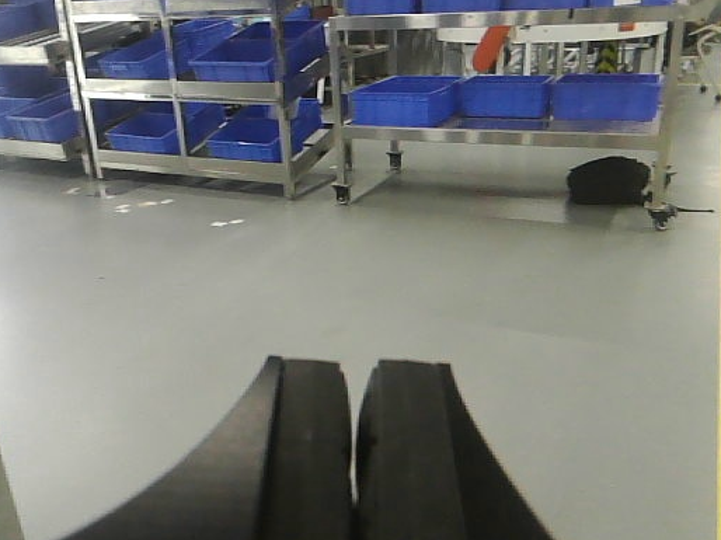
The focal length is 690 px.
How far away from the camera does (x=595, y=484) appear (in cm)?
142.6

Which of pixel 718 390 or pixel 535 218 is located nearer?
pixel 718 390

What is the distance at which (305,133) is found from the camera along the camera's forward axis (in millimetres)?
3478

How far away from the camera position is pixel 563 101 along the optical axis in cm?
305.2

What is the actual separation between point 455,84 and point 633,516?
225.8 cm

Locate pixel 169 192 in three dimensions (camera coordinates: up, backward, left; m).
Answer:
(0.380, -3.396, 0.942)

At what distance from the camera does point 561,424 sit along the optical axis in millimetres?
1607

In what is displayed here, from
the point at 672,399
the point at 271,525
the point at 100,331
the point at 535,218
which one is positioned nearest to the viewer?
the point at 271,525

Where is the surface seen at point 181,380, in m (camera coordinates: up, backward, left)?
(-0.289, -1.809, 0.465)

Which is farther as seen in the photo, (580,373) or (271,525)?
(580,373)

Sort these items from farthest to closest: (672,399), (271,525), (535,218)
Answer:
(535,218) > (672,399) > (271,525)

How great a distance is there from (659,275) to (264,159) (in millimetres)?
1775

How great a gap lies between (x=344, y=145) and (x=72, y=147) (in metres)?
1.556

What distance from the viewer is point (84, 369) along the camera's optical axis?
73.92 inches

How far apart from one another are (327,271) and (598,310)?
2.939 feet

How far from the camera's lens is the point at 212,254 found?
263.0 centimetres

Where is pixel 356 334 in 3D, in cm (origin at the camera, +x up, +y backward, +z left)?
(-18.6, -200.8, 1.0)

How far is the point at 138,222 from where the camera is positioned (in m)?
2.997

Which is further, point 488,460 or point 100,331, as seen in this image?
point 100,331

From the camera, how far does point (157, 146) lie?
3.469 meters

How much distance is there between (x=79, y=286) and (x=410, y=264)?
1155 millimetres

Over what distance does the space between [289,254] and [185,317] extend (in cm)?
57.3

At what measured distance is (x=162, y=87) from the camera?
3.323m
